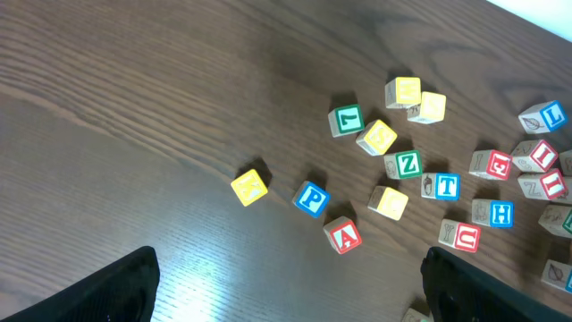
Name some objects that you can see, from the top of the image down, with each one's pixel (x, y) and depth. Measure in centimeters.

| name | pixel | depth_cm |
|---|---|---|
| yellow letter block | [401, 92] | 33.7 |
| yellow letter block | [432, 109] | 34.0 |
| yellow letter block | [376, 139] | 33.2 |
| red letter block | [530, 156] | 35.2 |
| red letter block | [492, 164] | 34.6 |
| blue letter block | [448, 185] | 33.9 |
| red letter block | [550, 185] | 35.3 |
| yellow letter block | [248, 187] | 31.5 |
| blue letter block | [313, 199] | 32.2 |
| yellow letter block | [387, 201] | 33.1 |
| blue letter block | [501, 213] | 34.5 |
| red letter block | [342, 234] | 32.4 |

